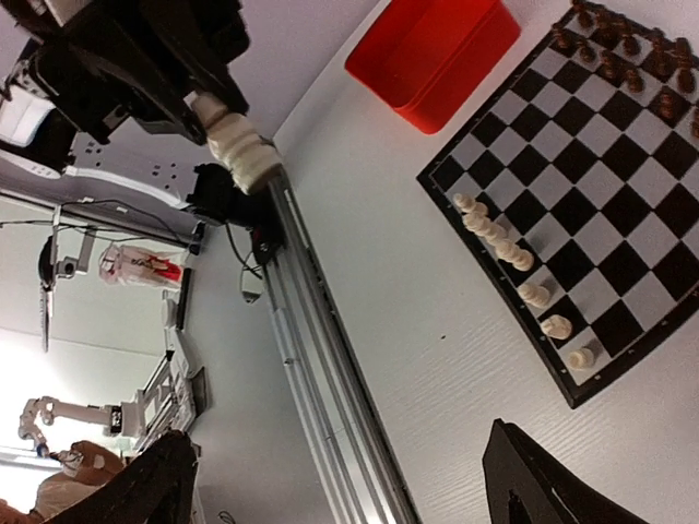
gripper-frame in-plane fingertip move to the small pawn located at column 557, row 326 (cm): right 15.8, down 5.9
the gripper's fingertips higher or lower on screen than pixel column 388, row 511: higher
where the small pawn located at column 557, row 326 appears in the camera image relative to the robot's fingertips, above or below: above
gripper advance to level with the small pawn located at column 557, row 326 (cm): 13.0
